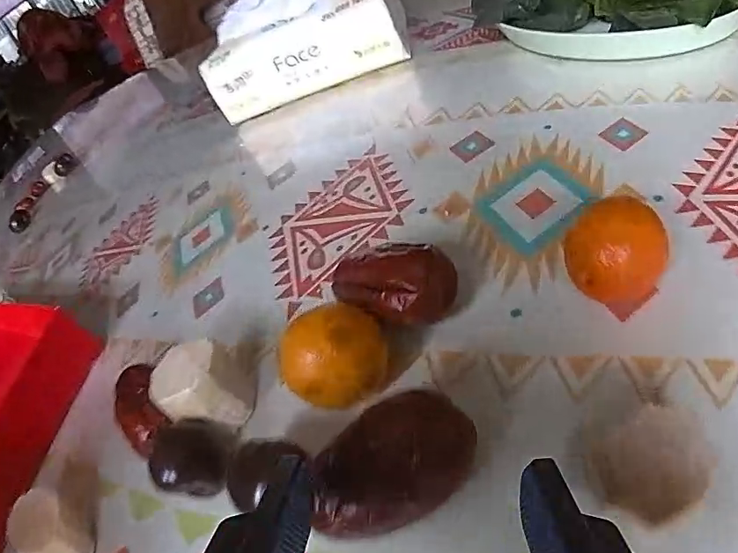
For the orange at (331, 347), the width is three centimetres.
The distance separating the orange at (331, 347) and the tissue box at (350, 33) is roughly twenty-five centimetres.
